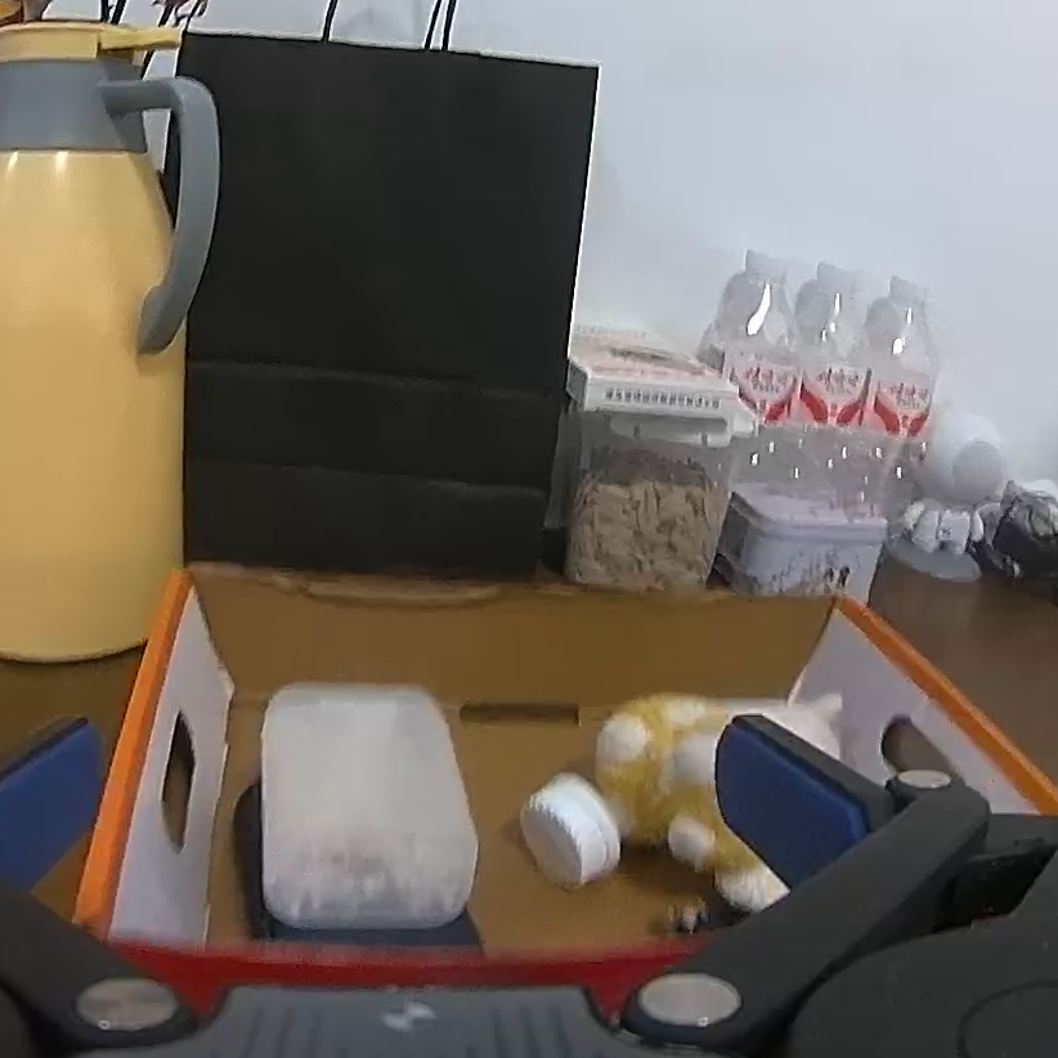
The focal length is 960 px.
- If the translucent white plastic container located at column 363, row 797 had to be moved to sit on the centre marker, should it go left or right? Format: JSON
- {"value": "right"}
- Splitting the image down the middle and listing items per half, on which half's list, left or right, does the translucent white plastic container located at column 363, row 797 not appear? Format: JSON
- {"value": "right"}
